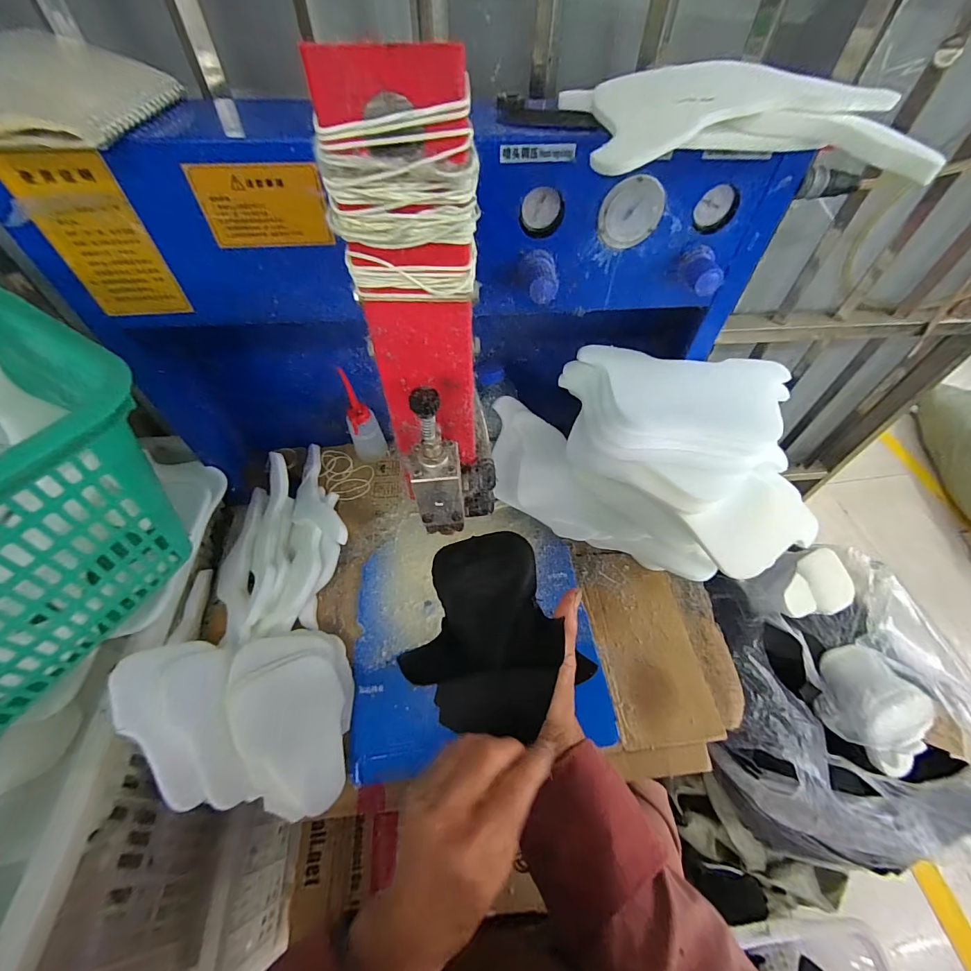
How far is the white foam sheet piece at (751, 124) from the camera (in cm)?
31.1
